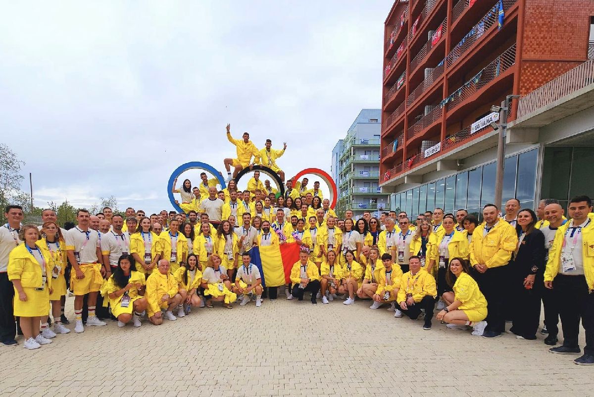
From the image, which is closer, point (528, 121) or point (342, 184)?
point (528, 121)

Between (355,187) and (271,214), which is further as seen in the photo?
(355,187)

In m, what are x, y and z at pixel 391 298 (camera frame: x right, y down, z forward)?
(1.96, 2.07, 5.72)

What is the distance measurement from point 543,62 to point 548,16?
1889 mm

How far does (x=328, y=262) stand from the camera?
6.89 m

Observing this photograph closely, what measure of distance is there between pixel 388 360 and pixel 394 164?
27572 millimetres

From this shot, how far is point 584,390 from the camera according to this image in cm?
298

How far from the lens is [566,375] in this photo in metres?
3.27

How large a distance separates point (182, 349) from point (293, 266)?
3.23 m

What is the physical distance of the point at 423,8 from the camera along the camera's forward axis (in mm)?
22172

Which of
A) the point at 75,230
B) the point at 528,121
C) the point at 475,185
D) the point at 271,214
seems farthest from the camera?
the point at 475,185

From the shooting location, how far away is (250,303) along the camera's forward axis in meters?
6.38

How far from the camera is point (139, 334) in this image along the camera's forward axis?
4.52 meters

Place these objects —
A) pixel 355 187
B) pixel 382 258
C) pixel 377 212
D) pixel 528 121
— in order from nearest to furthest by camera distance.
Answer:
pixel 382 258, pixel 528 121, pixel 377 212, pixel 355 187

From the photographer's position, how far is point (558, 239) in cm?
384

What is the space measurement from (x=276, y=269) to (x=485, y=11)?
61.0 feet

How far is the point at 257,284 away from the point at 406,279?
318 centimetres

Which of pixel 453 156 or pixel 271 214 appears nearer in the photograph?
pixel 271 214

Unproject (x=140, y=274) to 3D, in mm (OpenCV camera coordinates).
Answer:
(-2926, 1428, 5191)

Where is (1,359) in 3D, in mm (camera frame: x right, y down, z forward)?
(-3930, 2135, 3688)

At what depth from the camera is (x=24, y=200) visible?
60.4 feet

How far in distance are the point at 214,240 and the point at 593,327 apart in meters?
6.43

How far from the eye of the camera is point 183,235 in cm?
607
